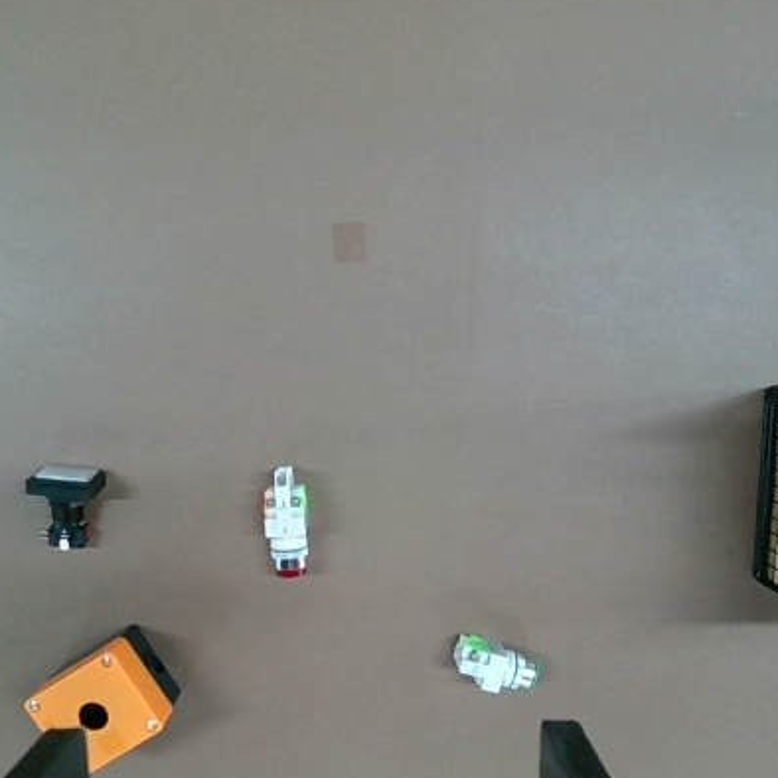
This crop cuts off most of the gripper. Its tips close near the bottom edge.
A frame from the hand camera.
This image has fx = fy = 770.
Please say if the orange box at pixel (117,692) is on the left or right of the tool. left
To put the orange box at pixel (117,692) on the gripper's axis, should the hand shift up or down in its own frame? down
